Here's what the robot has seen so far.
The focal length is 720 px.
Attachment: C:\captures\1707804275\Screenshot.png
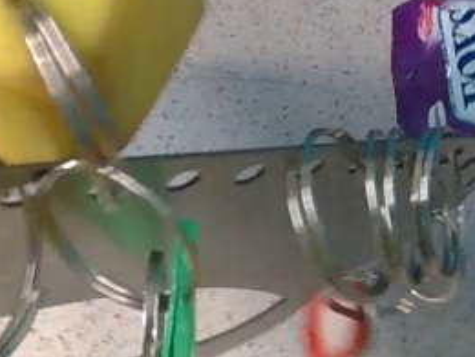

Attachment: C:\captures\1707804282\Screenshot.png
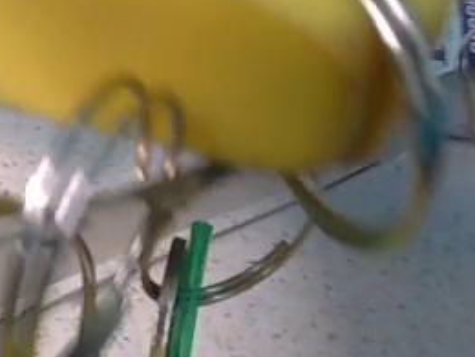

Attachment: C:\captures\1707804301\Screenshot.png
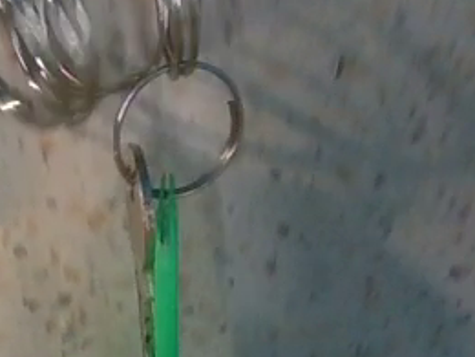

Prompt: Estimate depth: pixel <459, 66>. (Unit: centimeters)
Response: About 12.0 cm from the camera.

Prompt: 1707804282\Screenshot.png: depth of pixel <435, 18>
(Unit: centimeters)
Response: 4.9 cm from the camera.

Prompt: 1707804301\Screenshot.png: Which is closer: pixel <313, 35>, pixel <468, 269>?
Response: Pixel <313, 35>.

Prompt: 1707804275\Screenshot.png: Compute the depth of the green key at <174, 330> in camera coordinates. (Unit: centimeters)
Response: The green key at <174, 330> sits about 8.5 cm away.

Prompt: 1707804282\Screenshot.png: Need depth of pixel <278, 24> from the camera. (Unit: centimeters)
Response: Roughly 4.5 cm.

